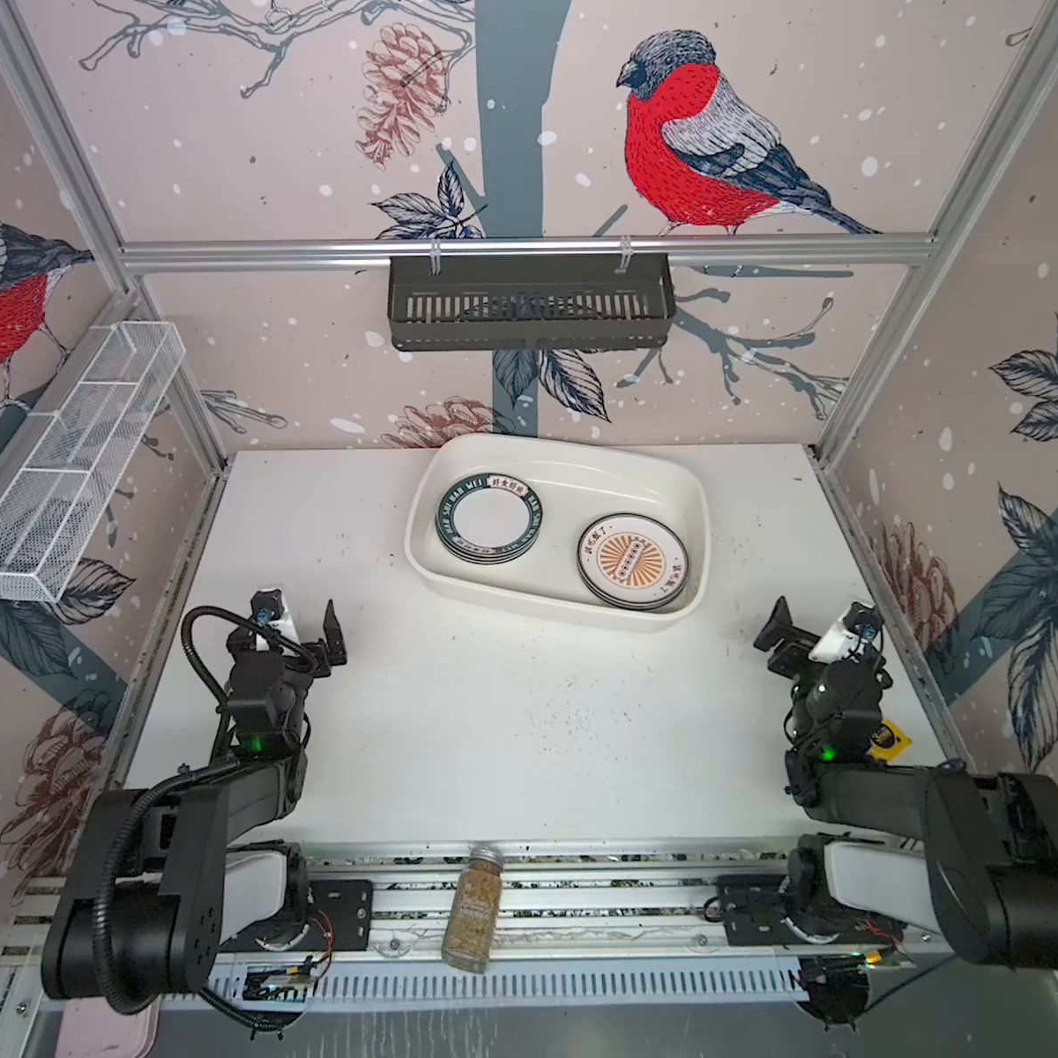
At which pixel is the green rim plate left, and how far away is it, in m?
(490, 517), 1.106 m
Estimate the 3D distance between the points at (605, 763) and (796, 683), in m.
0.27
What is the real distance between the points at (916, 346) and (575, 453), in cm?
56.1
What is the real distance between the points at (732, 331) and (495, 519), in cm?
51.3
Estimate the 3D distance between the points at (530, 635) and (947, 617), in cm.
61.6
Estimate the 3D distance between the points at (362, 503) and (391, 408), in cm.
18.8
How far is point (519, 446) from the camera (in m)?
1.13
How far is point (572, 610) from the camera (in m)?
0.92
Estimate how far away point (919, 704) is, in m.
0.92
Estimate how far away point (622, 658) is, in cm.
96.7
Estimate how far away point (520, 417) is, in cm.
122.3
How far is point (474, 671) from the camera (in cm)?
95.4
